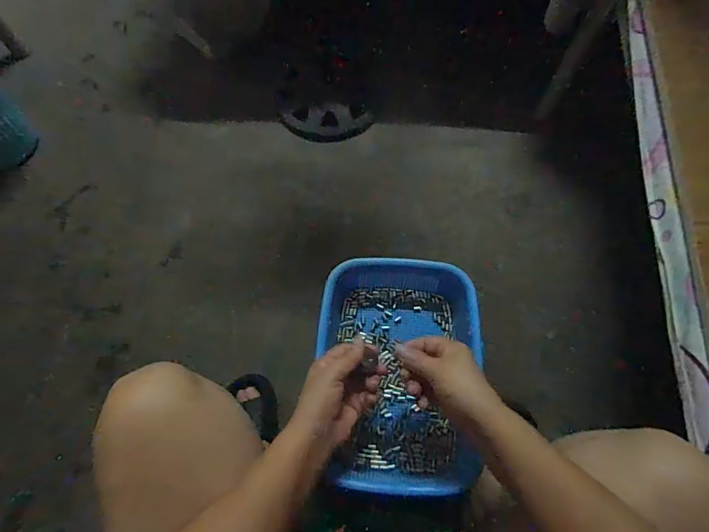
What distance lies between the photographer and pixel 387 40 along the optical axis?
991mm

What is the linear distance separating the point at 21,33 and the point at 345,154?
925mm

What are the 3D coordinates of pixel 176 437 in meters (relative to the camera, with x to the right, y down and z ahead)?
(-0.178, 0.172, 0.416)

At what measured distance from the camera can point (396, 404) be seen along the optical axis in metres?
0.562

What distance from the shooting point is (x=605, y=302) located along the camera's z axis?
840 millimetres

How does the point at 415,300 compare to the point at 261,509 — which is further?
the point at 415,300

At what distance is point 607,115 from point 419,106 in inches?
16.96

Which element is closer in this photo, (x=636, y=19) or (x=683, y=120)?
(x=636, y=19)

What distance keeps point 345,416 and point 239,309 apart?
0.583m

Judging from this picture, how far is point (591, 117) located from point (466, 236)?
37.3 centimetres

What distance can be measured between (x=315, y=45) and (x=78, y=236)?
0.735 meters

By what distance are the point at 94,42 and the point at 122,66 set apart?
0.106 metres

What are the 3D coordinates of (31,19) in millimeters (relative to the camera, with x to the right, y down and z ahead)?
(-871, -662, 1119)

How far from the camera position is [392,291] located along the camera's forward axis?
0.628 m

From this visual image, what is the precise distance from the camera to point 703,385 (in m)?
0.463

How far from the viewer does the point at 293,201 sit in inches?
39.89

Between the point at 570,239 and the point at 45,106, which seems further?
the point at 45,106

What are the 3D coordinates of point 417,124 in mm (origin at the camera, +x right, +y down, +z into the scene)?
(167, -374, 1097)

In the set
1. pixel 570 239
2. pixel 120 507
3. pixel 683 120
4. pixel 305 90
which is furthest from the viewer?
pixel 305 90

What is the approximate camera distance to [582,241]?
914 mm

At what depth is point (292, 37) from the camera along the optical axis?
0.962 meters

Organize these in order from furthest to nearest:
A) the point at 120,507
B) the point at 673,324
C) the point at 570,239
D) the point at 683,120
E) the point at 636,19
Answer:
the point at 570,239
the point at 683,120
the point at 636,19
the point at 673,324
the point at 120,507

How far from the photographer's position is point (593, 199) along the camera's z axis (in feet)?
3.027
